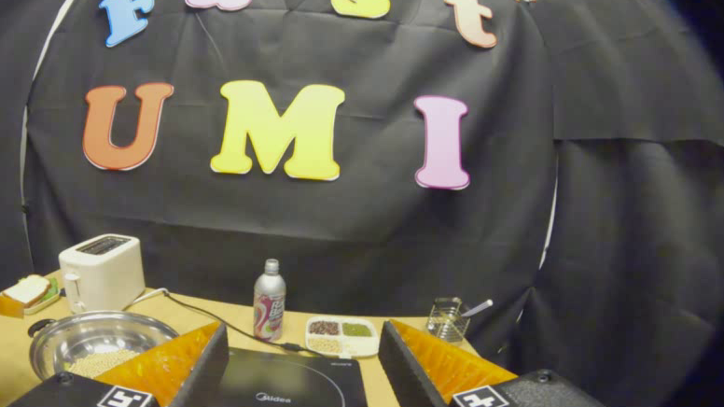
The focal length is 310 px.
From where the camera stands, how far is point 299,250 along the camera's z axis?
824mm

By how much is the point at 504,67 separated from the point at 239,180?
981 millimetres

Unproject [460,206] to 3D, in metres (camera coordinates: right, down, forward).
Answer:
(0.301, 0.010, 0.878)

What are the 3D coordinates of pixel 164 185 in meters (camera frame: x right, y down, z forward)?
(-0.563, -0.065, 0.727)

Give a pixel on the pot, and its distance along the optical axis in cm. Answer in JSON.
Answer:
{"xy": [102, 340], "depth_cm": 33.1}

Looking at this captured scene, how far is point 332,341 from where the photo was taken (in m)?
0.58

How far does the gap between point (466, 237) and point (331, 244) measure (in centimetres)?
41.7

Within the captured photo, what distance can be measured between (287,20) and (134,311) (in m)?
1.06

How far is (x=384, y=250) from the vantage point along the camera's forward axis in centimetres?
85.9

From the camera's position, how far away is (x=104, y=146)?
25.14 inches

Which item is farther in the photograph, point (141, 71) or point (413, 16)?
point (413, 16)

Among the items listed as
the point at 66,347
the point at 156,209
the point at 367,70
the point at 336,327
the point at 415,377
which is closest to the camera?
the point at 415,377

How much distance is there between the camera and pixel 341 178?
2.727ft

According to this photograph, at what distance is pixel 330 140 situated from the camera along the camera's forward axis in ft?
2.70

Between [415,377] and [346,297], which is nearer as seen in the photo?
[415,377]

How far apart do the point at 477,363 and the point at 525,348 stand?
1057 mm

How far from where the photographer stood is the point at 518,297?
0.93m

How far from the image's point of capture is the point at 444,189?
2.850 feet
